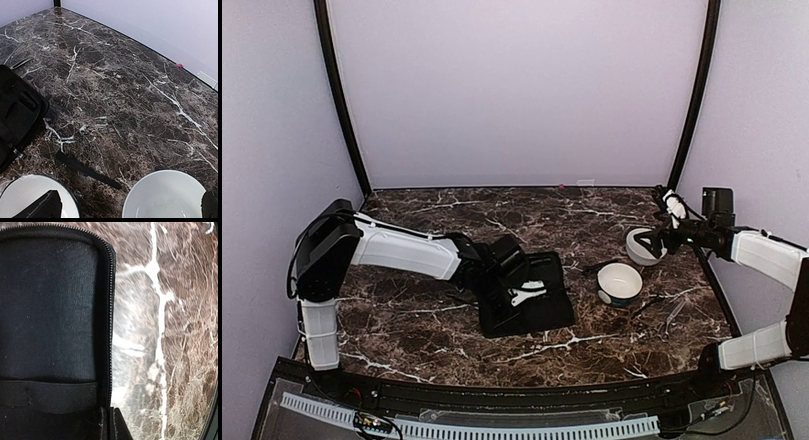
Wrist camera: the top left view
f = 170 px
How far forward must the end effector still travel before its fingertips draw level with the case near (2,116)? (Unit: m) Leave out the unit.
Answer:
0.176
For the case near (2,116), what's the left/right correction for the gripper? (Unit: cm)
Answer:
25.2 left
